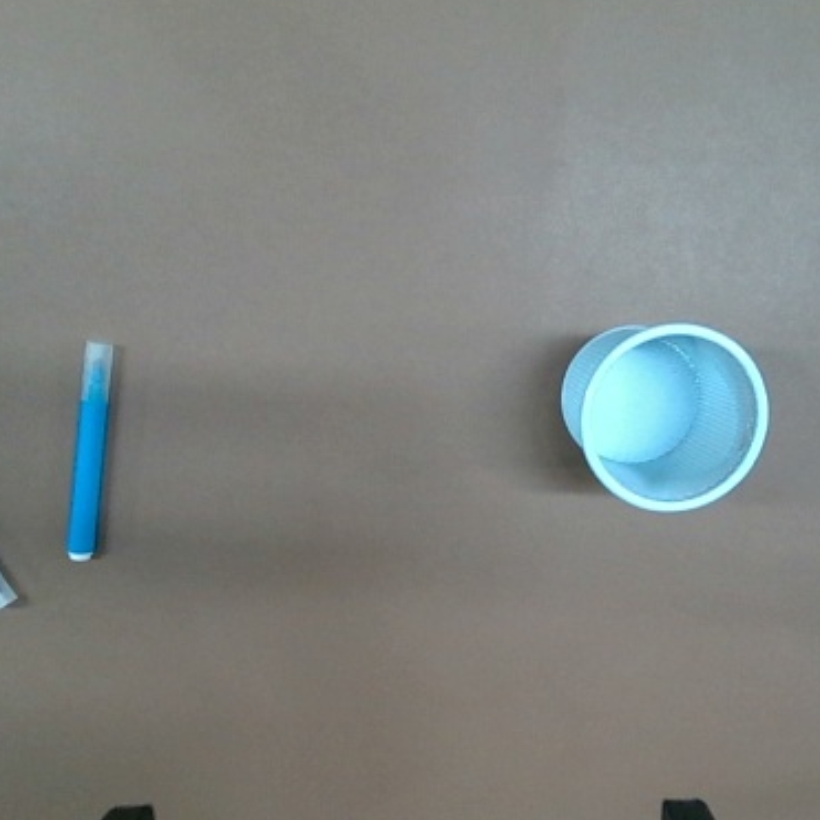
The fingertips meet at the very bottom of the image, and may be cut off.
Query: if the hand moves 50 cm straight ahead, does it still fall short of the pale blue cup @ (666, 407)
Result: no
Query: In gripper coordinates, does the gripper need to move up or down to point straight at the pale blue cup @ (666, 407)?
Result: up
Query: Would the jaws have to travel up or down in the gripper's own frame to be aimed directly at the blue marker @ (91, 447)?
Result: up
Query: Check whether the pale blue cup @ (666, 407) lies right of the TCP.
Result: yes
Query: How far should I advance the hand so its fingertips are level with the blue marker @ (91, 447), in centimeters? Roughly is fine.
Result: 35
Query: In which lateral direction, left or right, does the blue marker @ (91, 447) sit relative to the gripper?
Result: left
